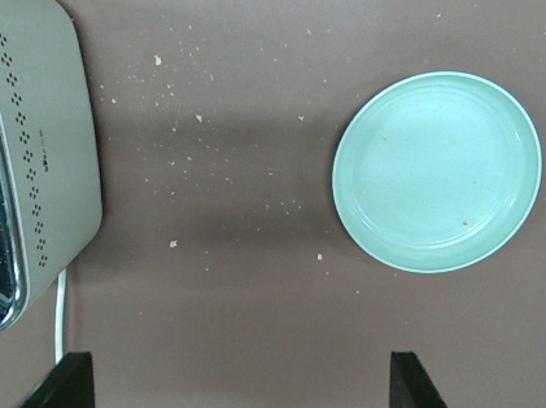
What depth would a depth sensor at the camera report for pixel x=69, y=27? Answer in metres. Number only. 0.430
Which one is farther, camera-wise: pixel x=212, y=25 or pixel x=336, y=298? pixel x=336, y=298
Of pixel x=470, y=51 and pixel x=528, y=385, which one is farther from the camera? pixel x=528, y=385
